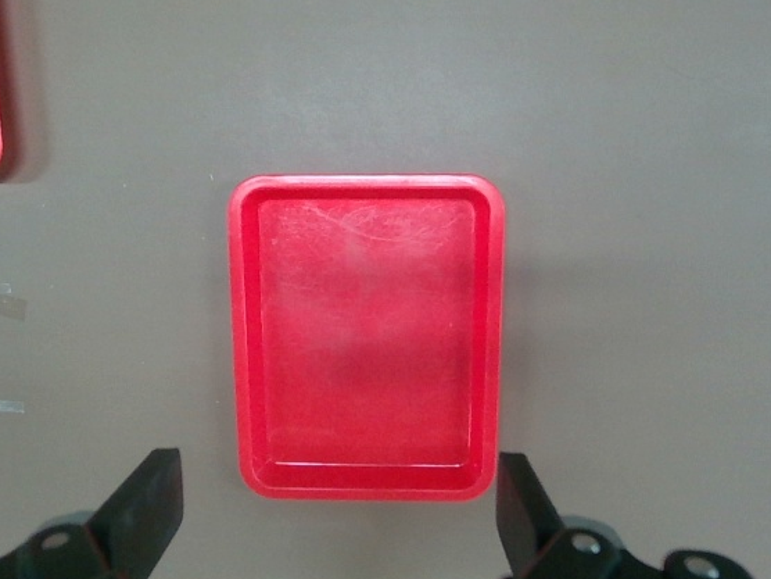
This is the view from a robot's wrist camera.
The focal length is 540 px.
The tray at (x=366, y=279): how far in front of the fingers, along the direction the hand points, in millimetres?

Approximately 391 millimetres.

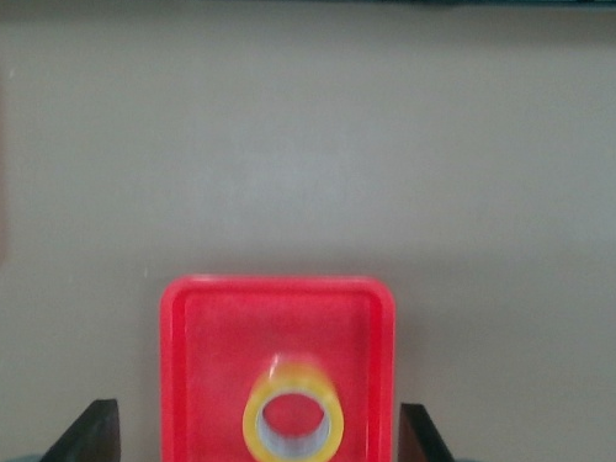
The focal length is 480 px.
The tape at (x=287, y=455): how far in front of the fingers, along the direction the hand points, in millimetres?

Approximately 347 millimetres.

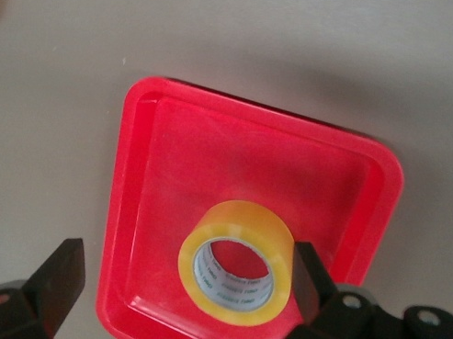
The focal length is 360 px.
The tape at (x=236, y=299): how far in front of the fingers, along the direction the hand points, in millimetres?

Approximately 183 millimetres.

